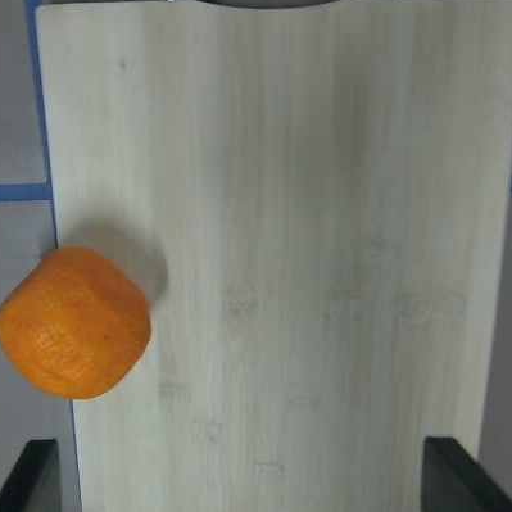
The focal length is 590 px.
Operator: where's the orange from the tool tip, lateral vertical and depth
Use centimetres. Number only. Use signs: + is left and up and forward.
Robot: (+6.7, +0.3, +11.7)
